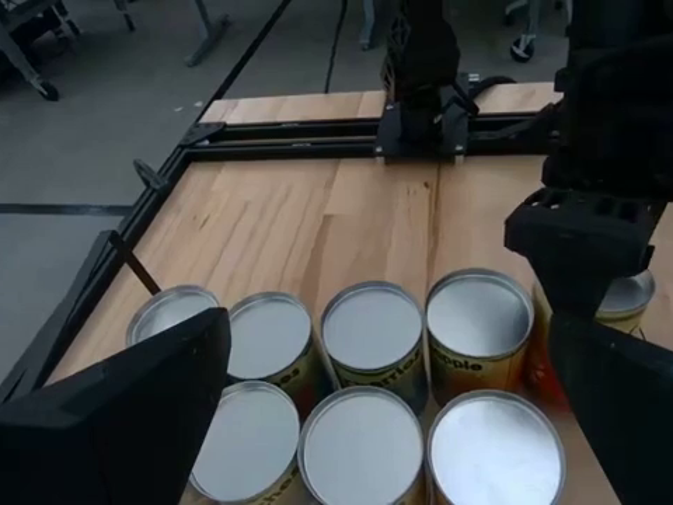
* **point <59, 261> depth (from camera):** 2231 millimetres
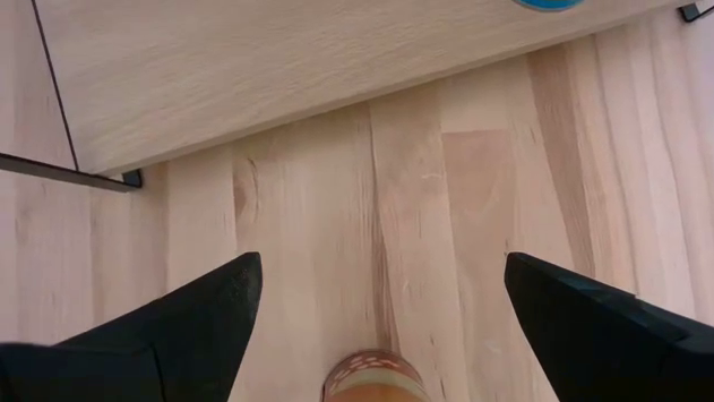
* **point <362, 68> depth (from camera):** 205 millimetres
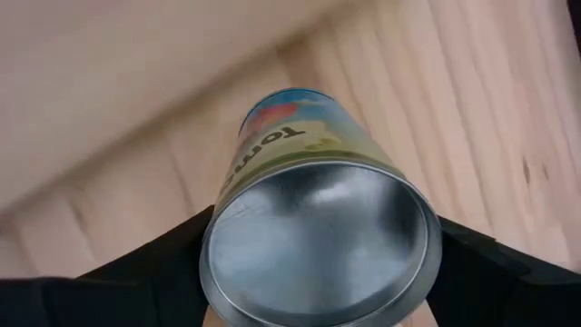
* **the can at <312, 226> depth (from camera):** 89 millimetres
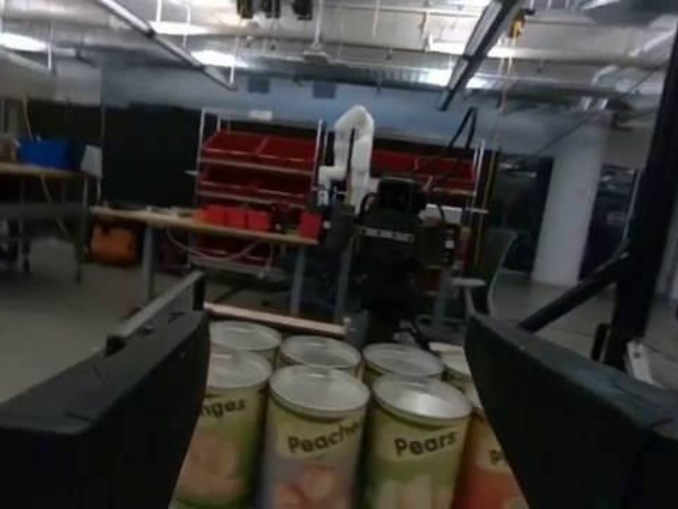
* **point <168, 168> depth (from camera):** 4195 millimetres
